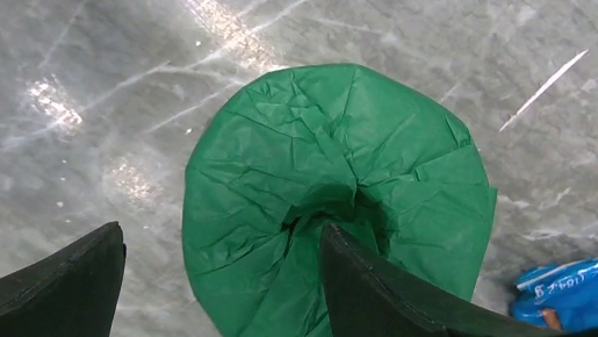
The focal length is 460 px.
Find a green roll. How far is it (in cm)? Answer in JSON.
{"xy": [316, 145], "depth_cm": 15.2}
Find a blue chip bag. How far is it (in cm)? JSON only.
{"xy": [559, 294], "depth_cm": 23.8}
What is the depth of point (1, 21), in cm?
26.2
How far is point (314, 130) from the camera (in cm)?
15.1
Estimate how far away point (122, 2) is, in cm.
25.8
